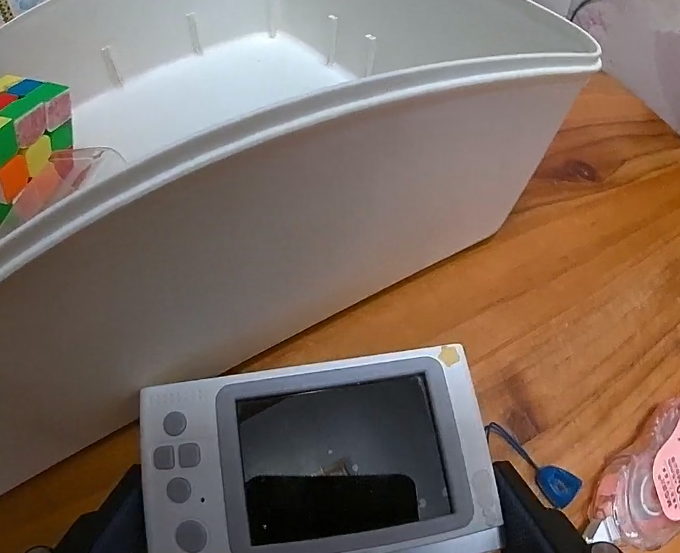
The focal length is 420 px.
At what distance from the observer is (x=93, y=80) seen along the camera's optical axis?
0.225 meters

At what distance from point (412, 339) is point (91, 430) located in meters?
0.109

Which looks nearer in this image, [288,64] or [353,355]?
[353,355]

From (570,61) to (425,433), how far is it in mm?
105

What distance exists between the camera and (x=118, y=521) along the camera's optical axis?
7.3 cm

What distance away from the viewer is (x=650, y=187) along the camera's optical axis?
199 mm

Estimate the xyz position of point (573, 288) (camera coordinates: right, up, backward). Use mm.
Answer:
(97, -1, -154)

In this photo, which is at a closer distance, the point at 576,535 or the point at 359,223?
the point at 576,535

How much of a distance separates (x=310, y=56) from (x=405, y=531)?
26.6 centimetres

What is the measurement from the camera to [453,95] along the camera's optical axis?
7.6 centimetres

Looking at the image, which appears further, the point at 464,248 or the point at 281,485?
the point at 464,248

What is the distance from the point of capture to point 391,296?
0.149 meters

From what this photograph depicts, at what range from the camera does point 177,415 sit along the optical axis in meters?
0.099

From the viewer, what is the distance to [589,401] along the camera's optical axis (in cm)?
12.7

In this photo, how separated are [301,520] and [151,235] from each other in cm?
7.1

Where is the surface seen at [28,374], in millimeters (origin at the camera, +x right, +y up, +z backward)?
(-66, -18, -68)

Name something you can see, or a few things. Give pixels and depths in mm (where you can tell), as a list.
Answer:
- pink correction tape dispenser [674,485]
- bin [250,253]: 85 mm
- wooden table [620,294]: 153 mm
- cube [4,149]: 131 mm

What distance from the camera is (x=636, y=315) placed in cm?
14.8
